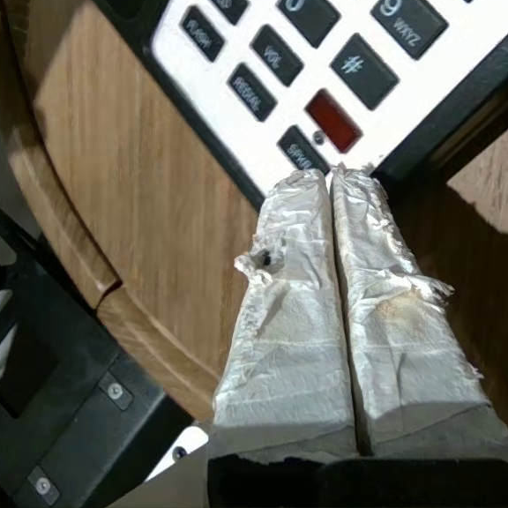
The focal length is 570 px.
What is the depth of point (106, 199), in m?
0.236
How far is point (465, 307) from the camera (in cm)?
16.6
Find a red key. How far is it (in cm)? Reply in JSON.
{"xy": [334, 121], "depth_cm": 13.6}
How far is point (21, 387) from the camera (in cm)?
44.9
